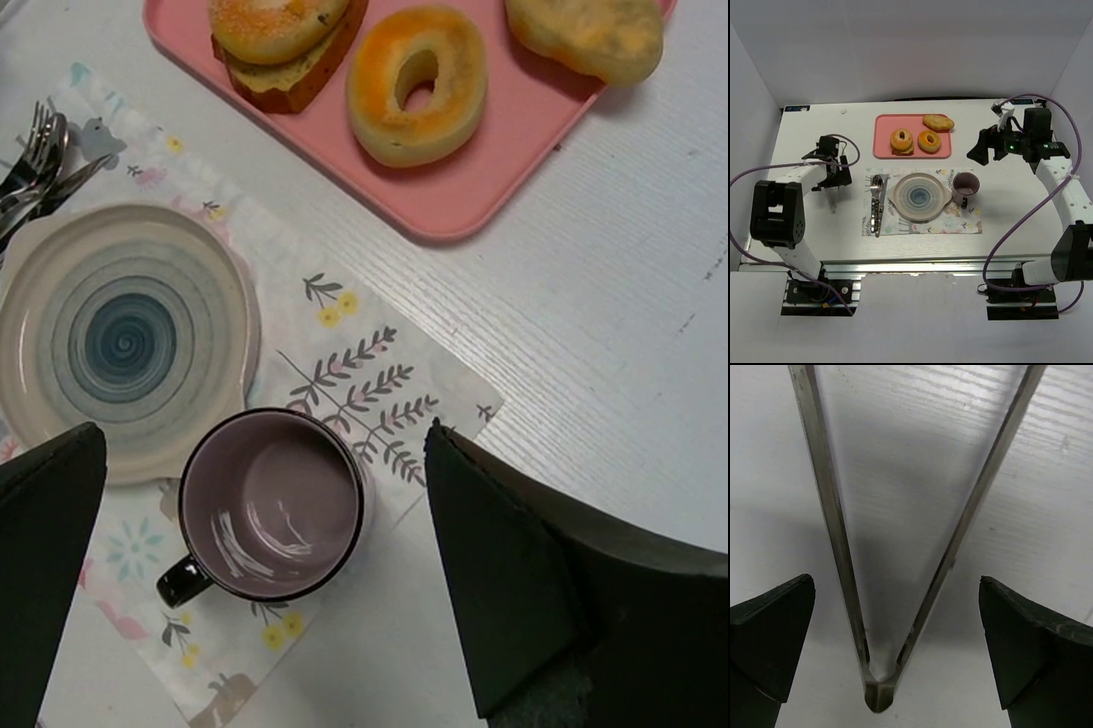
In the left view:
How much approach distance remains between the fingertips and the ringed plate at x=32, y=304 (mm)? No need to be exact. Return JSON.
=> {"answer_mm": 216}
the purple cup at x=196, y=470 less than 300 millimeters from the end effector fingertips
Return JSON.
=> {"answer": true}
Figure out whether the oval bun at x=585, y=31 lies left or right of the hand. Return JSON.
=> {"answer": "right"}
